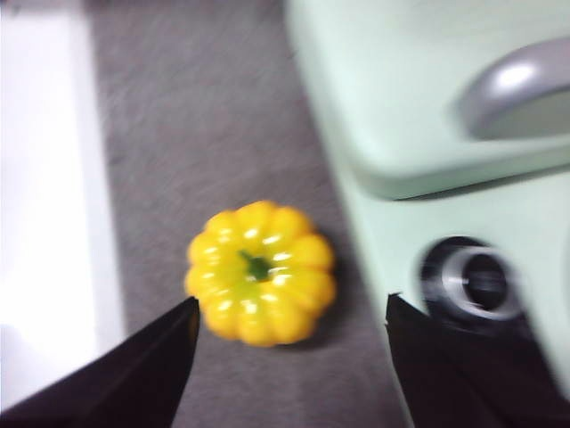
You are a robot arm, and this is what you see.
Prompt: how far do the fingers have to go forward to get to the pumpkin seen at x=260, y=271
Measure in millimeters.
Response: 84 millimeters

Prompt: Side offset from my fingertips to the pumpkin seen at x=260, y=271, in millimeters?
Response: Left by 18 millimeters

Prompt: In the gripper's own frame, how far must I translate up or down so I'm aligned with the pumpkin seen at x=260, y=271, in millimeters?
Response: Down by 34 millimeters

